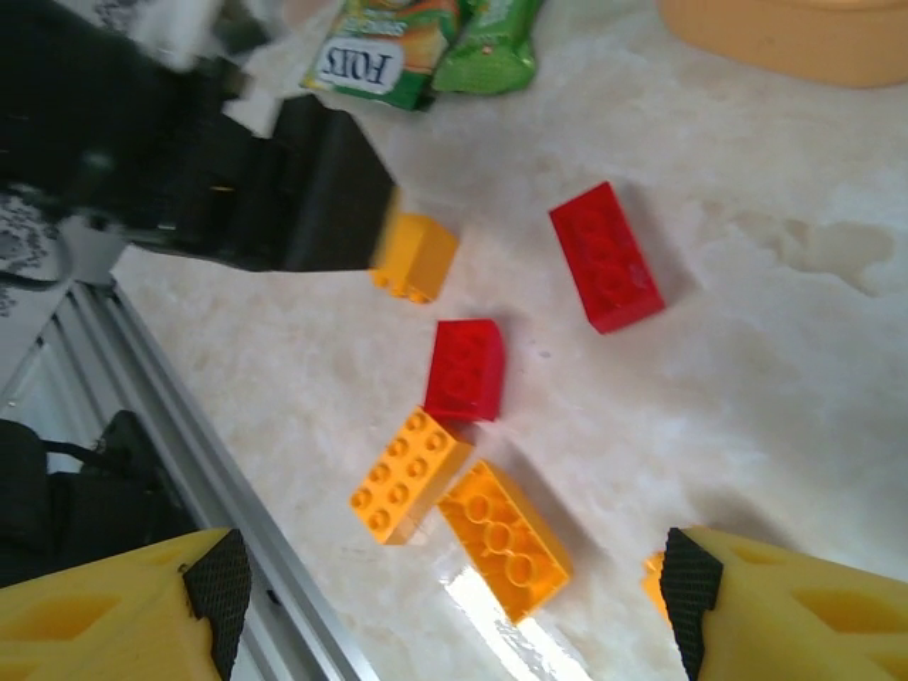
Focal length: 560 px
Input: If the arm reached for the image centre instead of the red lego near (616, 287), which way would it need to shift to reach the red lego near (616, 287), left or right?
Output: Right
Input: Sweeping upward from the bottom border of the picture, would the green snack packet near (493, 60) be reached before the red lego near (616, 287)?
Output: No
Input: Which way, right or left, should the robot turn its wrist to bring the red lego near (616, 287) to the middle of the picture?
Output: Right
